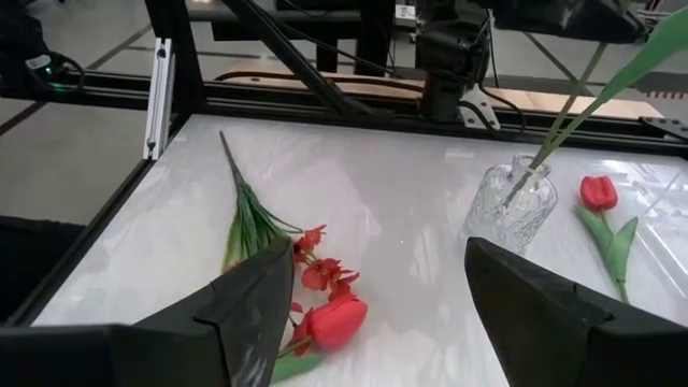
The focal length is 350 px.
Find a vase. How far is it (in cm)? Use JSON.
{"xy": [514, 200], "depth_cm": 29.7}
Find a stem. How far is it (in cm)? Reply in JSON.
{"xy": [306, 339], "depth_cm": 25.6}
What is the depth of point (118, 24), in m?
2.929
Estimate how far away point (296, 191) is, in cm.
39.7
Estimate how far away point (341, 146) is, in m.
0.465
